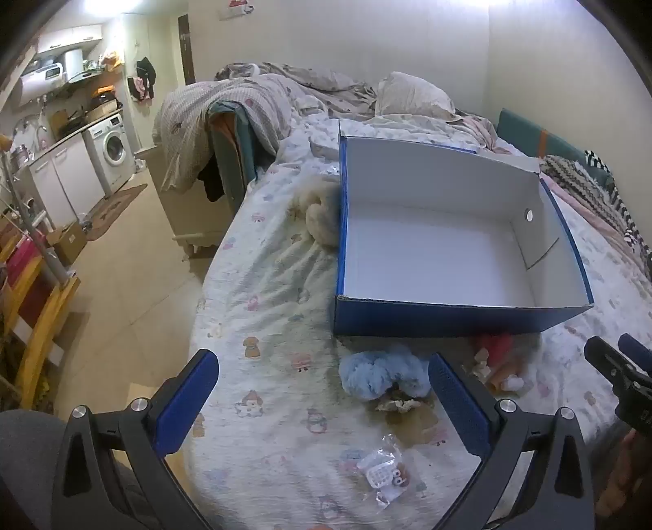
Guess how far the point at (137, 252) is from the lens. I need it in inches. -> 45.4 in
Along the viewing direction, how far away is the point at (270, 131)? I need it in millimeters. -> 541 mm
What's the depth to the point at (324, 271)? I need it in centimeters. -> 35.7 cm
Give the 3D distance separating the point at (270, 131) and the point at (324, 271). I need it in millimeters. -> 421 mm
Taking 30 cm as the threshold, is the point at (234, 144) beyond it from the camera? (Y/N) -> Y
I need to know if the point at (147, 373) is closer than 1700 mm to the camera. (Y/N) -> Y
